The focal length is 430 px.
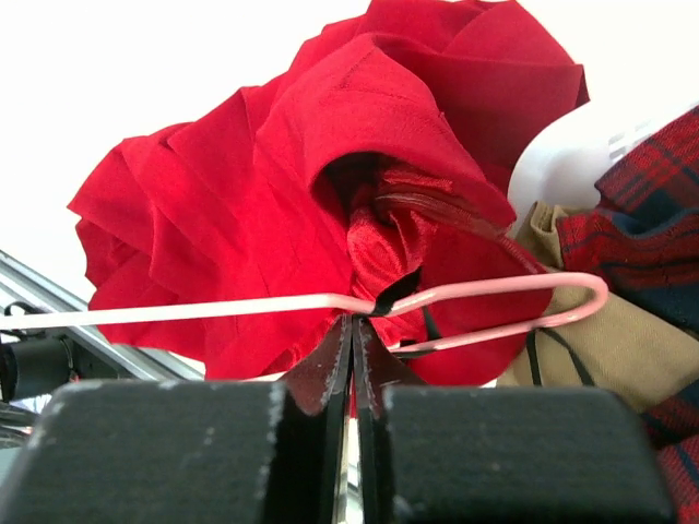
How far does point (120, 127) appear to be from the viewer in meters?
0.45

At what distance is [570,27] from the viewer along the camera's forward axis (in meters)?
0.25

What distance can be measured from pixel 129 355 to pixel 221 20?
33.5 centimetres

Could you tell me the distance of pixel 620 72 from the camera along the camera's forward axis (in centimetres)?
23.9

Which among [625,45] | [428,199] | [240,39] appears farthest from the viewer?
[240,39]

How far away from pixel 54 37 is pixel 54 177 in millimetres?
165

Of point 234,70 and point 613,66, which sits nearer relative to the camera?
point 613,66

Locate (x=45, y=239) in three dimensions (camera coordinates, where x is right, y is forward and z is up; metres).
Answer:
(-0.378, 0.515, 0.031)

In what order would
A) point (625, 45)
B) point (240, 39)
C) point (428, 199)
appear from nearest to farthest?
1. point (428, 199)
2. point (625, 45)
3. point (240, 39)

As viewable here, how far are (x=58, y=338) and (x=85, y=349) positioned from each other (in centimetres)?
4.0

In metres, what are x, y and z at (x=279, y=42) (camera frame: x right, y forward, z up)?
(-0.062, 0.349, 0.184)

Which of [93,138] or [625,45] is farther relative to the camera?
[93,138]

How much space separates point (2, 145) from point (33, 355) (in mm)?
304

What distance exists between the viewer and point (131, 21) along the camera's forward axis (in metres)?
0.44

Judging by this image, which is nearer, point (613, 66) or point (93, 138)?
point (613, 66)

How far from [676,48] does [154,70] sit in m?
0.43

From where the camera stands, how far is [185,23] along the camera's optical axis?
40.1 centimetres

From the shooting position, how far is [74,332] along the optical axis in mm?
465

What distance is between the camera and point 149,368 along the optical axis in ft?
1.39

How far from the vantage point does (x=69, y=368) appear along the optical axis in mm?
472

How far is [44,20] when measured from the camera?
1.665 ft

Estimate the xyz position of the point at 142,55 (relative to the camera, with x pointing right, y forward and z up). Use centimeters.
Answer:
(-21.6, 43.0, 21.4)

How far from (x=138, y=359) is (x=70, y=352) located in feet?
0.35
